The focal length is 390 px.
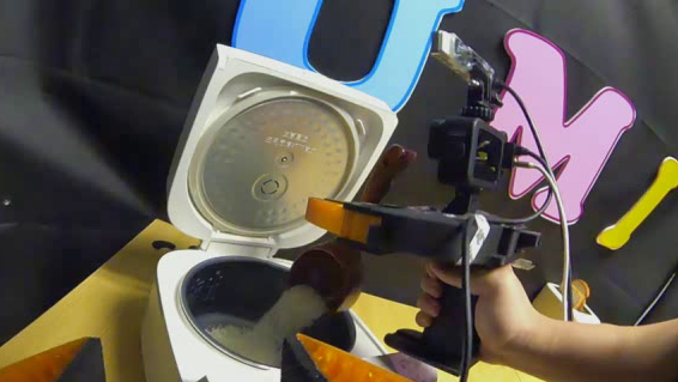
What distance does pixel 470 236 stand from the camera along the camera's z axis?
231 mm

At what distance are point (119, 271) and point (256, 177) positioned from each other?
0.309 meters

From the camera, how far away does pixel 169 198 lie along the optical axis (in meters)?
0.377

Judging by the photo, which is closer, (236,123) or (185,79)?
(236,123)

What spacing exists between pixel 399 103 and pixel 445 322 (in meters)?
0.400

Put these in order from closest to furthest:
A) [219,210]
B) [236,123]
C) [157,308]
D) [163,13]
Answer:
[157,308] < [236,123] < [219,210] < [163,13]

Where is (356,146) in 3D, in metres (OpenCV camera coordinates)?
(0.023, -0.060, 0.469)

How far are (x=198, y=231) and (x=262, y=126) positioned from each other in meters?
0.163

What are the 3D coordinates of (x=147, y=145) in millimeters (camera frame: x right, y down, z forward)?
(-324, -90, 594)

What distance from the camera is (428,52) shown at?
1.793 feet

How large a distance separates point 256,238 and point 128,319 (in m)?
0.219

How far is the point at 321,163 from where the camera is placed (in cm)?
46.4

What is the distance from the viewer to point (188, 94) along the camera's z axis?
548mm

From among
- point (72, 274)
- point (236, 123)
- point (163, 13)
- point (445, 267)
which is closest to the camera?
point (445, 267)

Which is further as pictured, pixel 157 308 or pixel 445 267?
pixel 157 308

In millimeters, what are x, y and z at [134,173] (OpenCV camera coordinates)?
(-381, -37, 645)

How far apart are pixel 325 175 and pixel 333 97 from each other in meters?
0.116

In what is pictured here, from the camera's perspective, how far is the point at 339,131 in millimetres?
446

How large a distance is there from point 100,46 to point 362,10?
1.386 ft

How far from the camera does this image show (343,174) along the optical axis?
0.489 meters

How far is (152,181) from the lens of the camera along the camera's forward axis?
0.659 m

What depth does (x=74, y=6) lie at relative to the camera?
443 mm

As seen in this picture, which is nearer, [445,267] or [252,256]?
[445,267]
